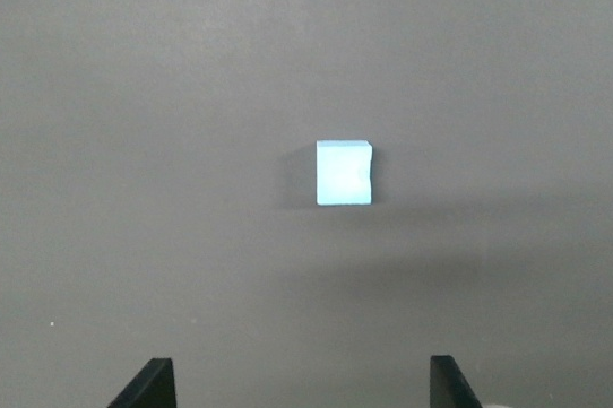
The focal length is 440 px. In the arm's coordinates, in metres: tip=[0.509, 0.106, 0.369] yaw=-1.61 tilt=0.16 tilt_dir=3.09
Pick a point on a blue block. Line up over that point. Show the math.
Blue block: pixel (342, 161)
Where the gripper would land: (323, 196)
Error right in the image ≈ 0.022 m
Error up in the image ≈ 0.048 m
Image right, in the arm's axes = (cos(yaw), sin(yaw)) = (cos(-1.61), sin(-1.61)) = (-0.039, -0.999)
Image up, in the arm's axes = (-sin(yaw), cos(yaw)) = (0.999, -0.039)
Move = error right × image right + error up × image up = 0.022 × (-0.039, -0.999) + 0.048 × (0.999, -0.039) = (0.047, -0.024) m
Target = tip + move = (0.509, 0.106) + (0.047, -0.024) = (0.556, 0.082) m
Distance to move = √(0.047² + (-0.024)²) = 0.053 m
Lined up already (within 0.02 m)? 0.053 ≥ 0.02, so no
